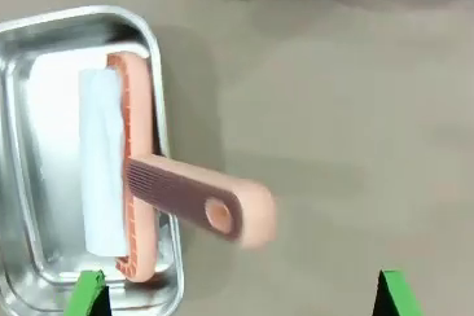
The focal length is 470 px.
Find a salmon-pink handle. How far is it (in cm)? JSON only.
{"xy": [231, 206], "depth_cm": 19.4}
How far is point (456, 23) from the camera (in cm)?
29.5
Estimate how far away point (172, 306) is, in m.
0.265
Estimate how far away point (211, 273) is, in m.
0.322
